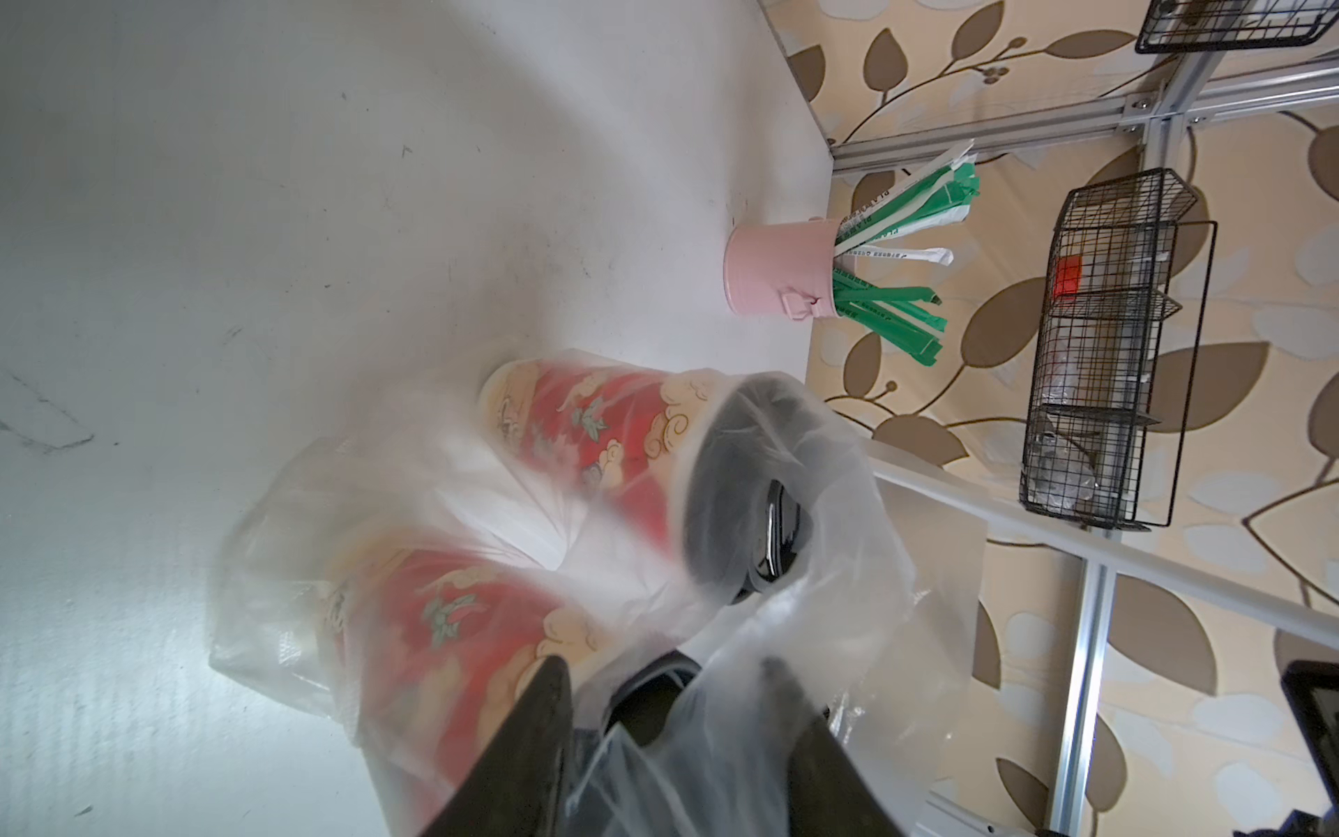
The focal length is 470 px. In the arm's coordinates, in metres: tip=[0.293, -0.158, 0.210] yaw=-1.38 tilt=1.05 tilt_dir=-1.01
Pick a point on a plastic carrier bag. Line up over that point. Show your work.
Plastic carrier bag: pixel (415, 565)
Spot straight below the gripper: (278, 509)
Offset right in the picture ≈ 0.019 m
Offset up in the picture ≈ -0.016 m
Picture right, in the arm's axes = (cos(yaw), sin(yaw)) = (cos(-1.38), sin(-1.38)) = (0.190, -0.982)
Picture up, in the arm's axes = (-sin(yaw), cos(yaw)) = (0.982, 0.190)
Move = offset right * picture right + offset up * picture up = 0.019 * (0.190, -0.982) + (-0.016) * (0.982, 0.190) = (-0.012, -0.022) m
Goal = tip + move = (0.293, -0.158) + (-0.012, -0.022) = (0.281, -0.180) m
Distance to move = sqrt((-0.012)^2 + (-0.022)^2) = 0.025 m
Already lined up (within 0.02 m)? 0.025 >= 0.02, so no
